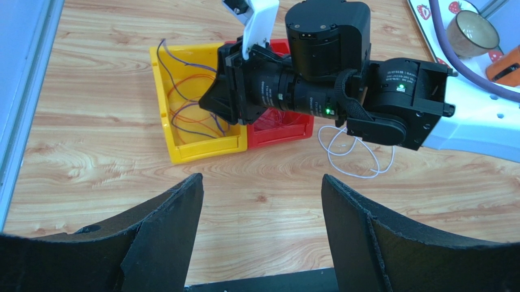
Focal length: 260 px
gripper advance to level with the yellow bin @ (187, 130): 22.9 centimetres
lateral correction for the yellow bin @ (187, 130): 13.2 centimetres left
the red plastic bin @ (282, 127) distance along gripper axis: 23.2 centimetres
